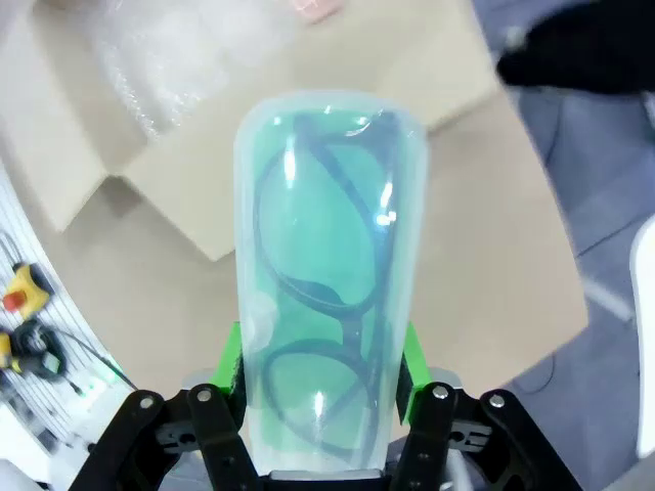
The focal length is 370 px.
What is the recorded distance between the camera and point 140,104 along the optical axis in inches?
13.98

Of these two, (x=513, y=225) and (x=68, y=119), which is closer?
(x=68, y=119)

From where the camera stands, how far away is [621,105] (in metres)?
1.09

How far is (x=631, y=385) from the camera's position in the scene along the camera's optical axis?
1437mm

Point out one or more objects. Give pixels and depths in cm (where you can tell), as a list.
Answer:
- pink case (322, 8)
- bubble wrap (143, 72): 34.4 cm
- mint-green case (322, 235)

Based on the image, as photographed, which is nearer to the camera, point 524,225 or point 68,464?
point 524,225

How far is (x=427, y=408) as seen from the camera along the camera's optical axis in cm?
9.5

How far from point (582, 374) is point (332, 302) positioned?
1.86 meters

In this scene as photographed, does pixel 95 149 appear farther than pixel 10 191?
No

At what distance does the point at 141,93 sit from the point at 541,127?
1.29 meters

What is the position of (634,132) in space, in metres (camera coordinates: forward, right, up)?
(1.111, 1.283, 0.505)

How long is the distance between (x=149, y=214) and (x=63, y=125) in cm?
15.2

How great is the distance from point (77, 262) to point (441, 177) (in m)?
0.47

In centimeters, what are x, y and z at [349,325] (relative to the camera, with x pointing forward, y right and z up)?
(12.1, 0.7, -2.4)

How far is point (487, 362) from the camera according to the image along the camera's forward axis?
0.44m

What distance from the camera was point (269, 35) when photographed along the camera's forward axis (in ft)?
1.11

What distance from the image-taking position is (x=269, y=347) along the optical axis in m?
0.12

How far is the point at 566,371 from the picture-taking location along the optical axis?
1.40m
